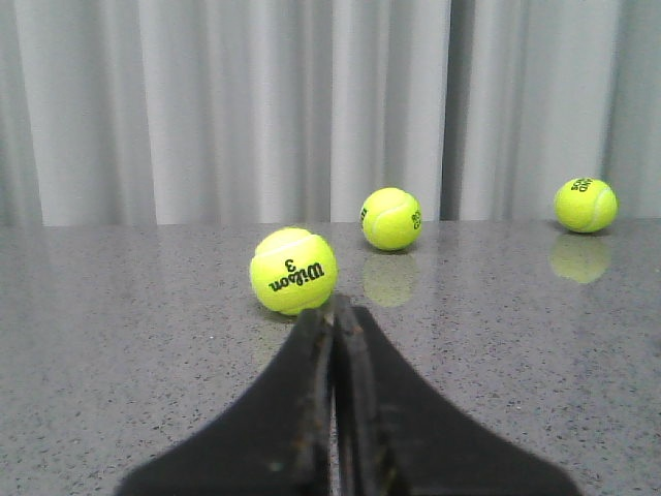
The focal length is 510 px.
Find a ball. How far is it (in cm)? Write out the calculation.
Pixel: (292, 264)
Opposite edges: (252, 285), (334, 255)
Size in the image = sqrt((334 - 252)^2 + (285 - 255)^2) = 87 px
True size: about 6.6 cm
Distance from the camera = focal length * true size / size in the image = 510 * 6.6 / 87 = 38.7 cm
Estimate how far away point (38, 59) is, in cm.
60.9
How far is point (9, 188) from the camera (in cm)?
67.5
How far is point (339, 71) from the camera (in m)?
0.633
